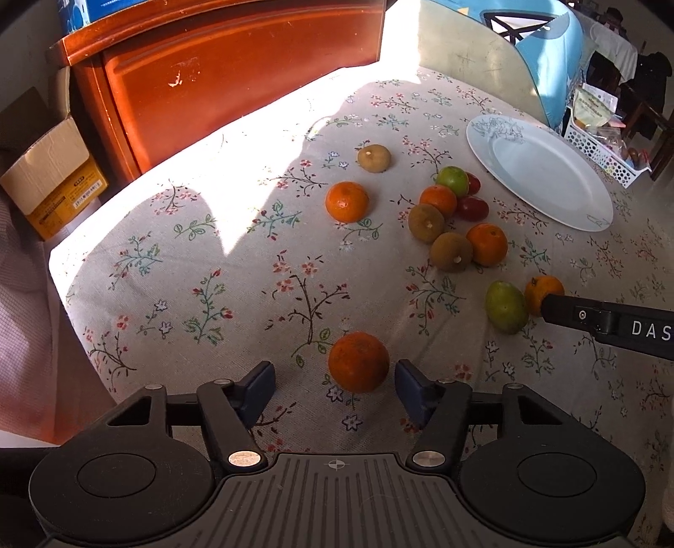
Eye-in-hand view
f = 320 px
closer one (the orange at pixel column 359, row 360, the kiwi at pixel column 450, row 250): the orange
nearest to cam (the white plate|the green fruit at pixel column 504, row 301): the green fruit
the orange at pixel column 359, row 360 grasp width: 3.0 cm
